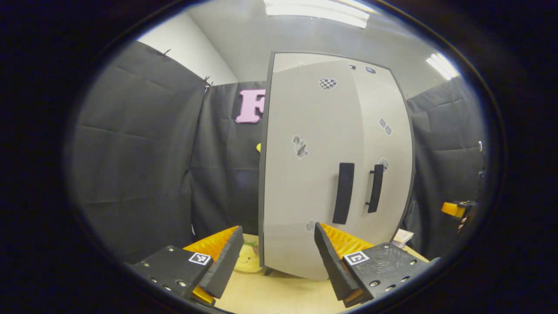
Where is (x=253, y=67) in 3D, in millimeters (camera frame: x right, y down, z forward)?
(-543, -2154, 2332)

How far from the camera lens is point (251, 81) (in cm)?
107.8

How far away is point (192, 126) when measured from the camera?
37.15 inches

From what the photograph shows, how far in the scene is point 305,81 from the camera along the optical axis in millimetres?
398

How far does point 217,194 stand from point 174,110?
2.600ft

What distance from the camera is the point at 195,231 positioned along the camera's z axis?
2.897 ft

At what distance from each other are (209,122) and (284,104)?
0.84 m

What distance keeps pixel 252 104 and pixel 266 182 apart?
0.87 meters

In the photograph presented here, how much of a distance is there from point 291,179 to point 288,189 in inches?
1.35

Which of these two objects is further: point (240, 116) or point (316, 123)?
point (240, 116)

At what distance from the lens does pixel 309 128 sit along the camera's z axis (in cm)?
39.0

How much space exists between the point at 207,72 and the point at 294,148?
7.405 ft

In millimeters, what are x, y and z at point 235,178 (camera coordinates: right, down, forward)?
(-318, 174, 970)

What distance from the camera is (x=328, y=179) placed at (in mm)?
376

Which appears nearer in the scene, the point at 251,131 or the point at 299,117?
the point at 299,117

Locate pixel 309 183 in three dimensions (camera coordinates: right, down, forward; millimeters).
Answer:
(88, 86, 386)

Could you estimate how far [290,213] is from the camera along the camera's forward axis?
1.289 feet

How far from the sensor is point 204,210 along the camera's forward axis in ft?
3.00

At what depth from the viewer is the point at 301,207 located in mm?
389

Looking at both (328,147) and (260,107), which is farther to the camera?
(260,107)

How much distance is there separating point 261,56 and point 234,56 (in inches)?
21.62
